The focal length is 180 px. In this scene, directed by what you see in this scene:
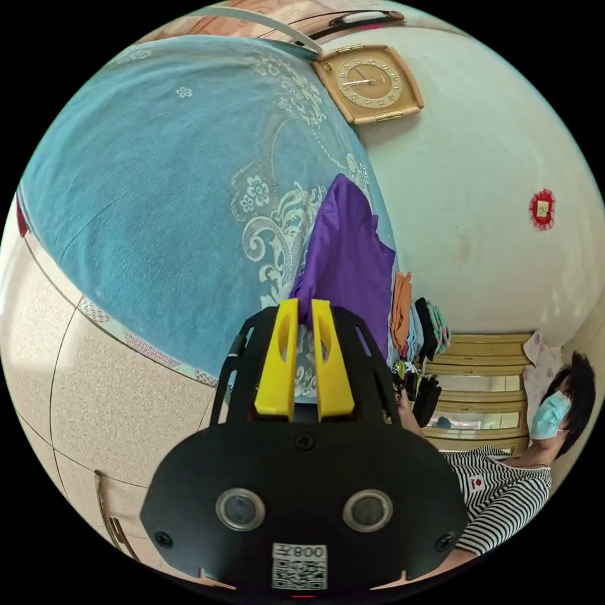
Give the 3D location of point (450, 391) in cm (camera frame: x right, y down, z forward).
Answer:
(146.5, 86.1, 127.8)

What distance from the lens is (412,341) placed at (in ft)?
3.464

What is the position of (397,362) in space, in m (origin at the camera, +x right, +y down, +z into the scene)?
(0.630, 0.386, 1.065)

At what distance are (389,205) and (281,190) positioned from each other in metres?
0.917

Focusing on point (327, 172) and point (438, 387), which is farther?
point (438, 387)

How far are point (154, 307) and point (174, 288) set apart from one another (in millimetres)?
23

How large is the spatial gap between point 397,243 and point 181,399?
4.821ft

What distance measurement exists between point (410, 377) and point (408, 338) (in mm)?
259

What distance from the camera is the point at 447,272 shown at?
1.047m

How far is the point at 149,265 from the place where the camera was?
0.105 meters

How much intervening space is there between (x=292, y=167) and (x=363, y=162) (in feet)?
1.931

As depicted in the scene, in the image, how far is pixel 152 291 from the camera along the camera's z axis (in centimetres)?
10.9

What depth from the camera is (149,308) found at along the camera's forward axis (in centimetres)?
11.0

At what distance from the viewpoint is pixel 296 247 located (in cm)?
25.1

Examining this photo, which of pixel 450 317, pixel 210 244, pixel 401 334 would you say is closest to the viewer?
pixel 210 244

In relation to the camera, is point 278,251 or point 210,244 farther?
point 278,251

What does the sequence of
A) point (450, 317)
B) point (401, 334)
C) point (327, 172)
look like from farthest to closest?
point (450, 317), point (401, 334), point (327, 172)

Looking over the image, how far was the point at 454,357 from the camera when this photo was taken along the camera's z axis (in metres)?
1.404

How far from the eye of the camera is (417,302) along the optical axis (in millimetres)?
1187

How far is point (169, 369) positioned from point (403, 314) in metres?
1.155

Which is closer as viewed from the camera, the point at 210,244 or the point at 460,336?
the point at 210,244

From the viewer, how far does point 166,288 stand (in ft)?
0.387

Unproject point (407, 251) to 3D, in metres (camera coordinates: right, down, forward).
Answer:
(0.715, -0.374, 1.071)
